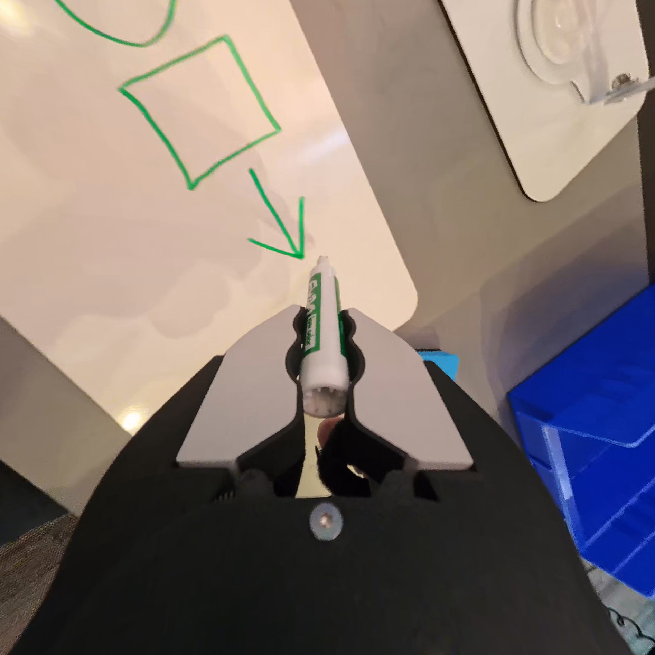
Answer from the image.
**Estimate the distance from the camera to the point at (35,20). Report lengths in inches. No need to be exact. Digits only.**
5

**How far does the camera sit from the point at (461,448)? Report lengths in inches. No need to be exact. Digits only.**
3

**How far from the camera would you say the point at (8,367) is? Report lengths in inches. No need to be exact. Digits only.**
6

